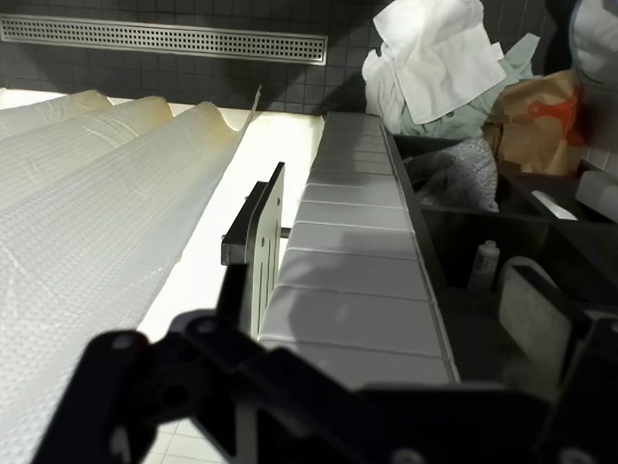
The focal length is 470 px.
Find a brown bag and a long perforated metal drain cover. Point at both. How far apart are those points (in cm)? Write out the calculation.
Brown bag: pixel (532, 133), depth ≈ 97.9 cm
Long perforated metal drain cover: pixel (23, 28), depth ≈ 134.8 cm
Gap in the image plane ≈ 132.0 cm
Depth gap = 134.8 - 97.9 = 36.9 cm
Straight-line distance = √(gap in the image plane² + depth gap²) = √(132.0² + 36.9²) = 137.1 cm
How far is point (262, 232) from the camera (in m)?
0.71
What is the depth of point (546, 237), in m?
0.73
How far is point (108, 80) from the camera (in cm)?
136.1
